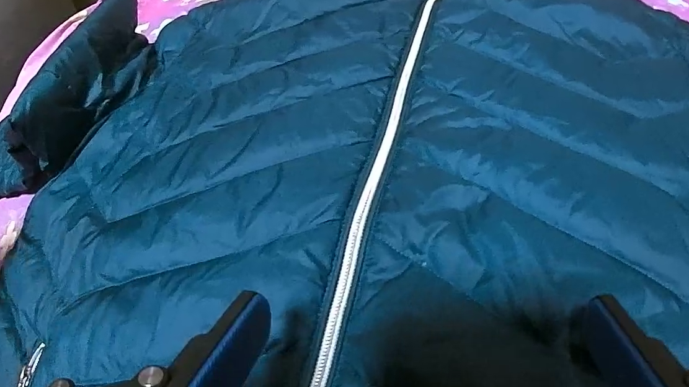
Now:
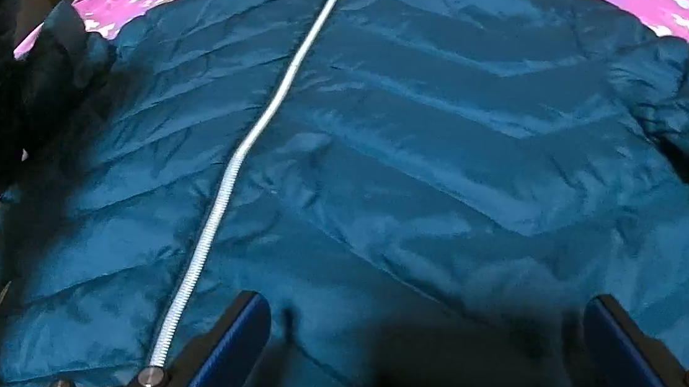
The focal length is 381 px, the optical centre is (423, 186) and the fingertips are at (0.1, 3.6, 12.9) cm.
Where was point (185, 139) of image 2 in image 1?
[278, 184]
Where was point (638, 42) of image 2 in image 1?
out of view
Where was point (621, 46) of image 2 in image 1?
out of view
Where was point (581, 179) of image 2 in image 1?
out of view
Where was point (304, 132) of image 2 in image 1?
[448, 183]
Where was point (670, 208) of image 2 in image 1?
out of view
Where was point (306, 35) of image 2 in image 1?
[407, 51]
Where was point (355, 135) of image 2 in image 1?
[511, 188]
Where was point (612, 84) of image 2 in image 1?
out of view
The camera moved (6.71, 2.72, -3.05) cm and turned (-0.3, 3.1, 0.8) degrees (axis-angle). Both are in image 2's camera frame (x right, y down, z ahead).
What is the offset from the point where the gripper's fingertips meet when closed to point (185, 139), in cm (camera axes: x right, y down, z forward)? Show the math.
In image 1: (278, 184)
Lens distortion: too large to triangulate
Estimated depth ≈ 20.4 cm
Right of the camera ≈ -15.0 cm
Down from the camera ≈ -3.0 cm
Offset = (right, down, depth) − fingertips = (-15.0, -3.0, 20.4) − (0.1, 3.6, 12.9) = (-15.1, -6.6, 7.5) cm
Is that point where the fingertips would close? no
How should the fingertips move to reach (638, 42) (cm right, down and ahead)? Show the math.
In image 1: out of view, so can't triangulate
Estimated depth ≈ 25.1 cm
Right of the camera ≈ 17.0 cm
Down from the camera ≈ -11.4 cm
Offset = (right, down, depth) − fingertips = (17.0, -11.4, 25.1) − (0.1, 3.6, 12.9) = (16.9, -15.0, 12.2) cm
Is that point where the fingertips would close? no
